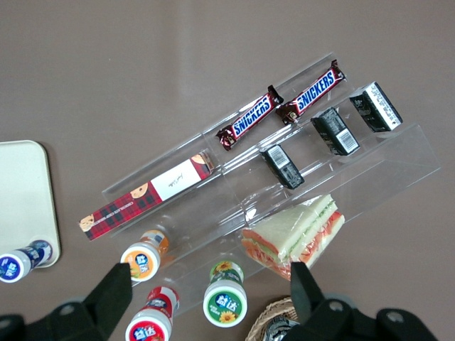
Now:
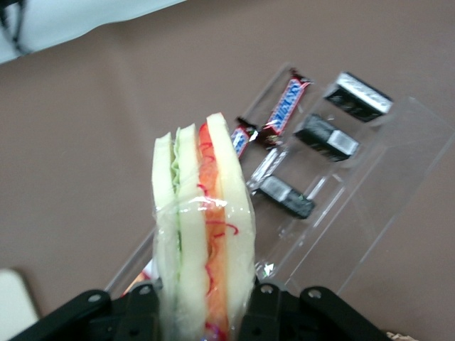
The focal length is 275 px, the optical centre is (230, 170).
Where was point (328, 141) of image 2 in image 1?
[336, 135]
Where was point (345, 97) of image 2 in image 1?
[366, 104]
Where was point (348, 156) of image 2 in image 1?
[347, 154]
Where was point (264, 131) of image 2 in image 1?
[288, 107]
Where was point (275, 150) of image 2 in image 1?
[290, 126]
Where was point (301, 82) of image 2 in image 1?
[338, 75]
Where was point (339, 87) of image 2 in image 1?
[364, 94]
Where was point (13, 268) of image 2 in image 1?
[39, 143]
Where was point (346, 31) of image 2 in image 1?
[397, 43]
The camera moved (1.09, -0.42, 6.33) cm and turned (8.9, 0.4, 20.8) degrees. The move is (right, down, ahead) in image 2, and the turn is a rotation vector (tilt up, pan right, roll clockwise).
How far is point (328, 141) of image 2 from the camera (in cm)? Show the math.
In image 1: (336, 135)
Lens distortion: small
Without the rotation = (336, 135) rotated by (-8.9, -0.4, -20.8) degrees = (321, 143)
Parallax in x = 321 - 328 = -7 px, too small to triangulate
Depth by eye ≈ 34.5 cm
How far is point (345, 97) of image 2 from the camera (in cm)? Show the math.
In image 1: (366, 104)
Lens distortion: small
Without the rotation = (366, 104) rotated by (-8.9, -0.4, -20.8) degrees = (335, 106)
Parallax in x = 335 - 345 = -10 px
Pixels from centre = 335 - 230 = 105 px
Depth = (focal length × move right - pixels from centre × move ahead) / parallax = (275 × 1.09 - 105 × 6.33) / (-10) = (299.75 - 664.65) / (-10) = -364.9 / (-10) = 36.5 cm
